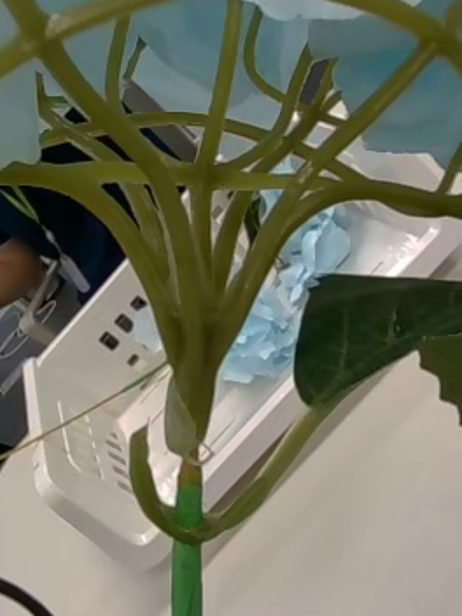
closer: the spot at (51, 564) or the spot at (251, 518) - The spot at (251, 518).
which nearer the spot at (217, 613) vs the spot at (53, 431) - The spot at (217, 613).
distance from camera to the spot at (406, 375) - 492 mm.
